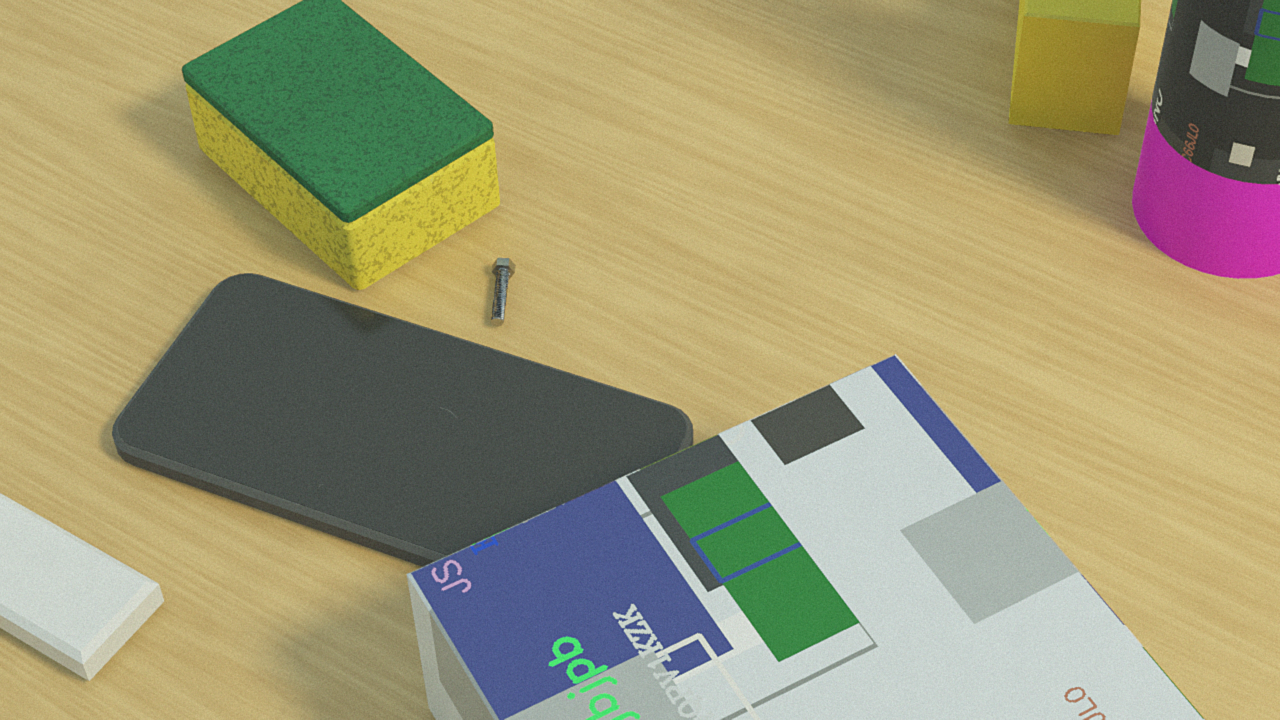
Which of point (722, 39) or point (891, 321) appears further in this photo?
point (722, 39)

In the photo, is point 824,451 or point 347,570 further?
point 347,570

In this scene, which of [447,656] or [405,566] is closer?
[447,656]

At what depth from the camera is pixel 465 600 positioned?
532 millimetres

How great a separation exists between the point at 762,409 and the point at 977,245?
3.69 inches

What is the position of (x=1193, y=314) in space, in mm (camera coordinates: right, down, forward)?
(165, -14, 669)

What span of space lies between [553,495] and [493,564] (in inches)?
3.21

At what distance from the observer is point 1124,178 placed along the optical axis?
2.319 ft

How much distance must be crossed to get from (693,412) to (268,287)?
0.13 meters

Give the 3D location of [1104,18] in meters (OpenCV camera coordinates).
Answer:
(0.142, -0.104, 0.686)

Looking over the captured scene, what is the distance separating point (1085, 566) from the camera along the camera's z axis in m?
0.61

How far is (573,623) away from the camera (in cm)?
52.7

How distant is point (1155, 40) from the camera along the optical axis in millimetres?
749

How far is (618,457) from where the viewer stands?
0.63m

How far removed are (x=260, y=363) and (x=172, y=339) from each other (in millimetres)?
35

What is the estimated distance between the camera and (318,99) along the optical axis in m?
0.69

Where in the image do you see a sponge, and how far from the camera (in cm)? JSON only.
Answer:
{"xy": [343, 138], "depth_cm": 67.3}

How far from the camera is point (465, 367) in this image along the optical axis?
649mm
